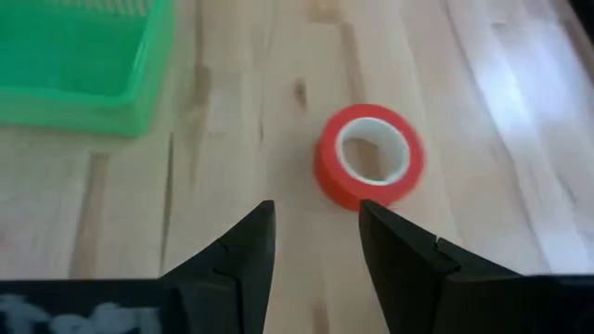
<question>What lateral offset do the fingertips have to make up to be aligned with the orange-red tape roll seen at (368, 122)?</question>
<answer>0.033 m right.</answer>
<question>After going 0.04 m forward, am I still short of the orange-red tape roll?</question>
<answer>Yes.</answer>
<question>Hand frame: the orange-red tape roll's up/down offset from the tool axis?</question>
<answer>0.017 m up.</answer>
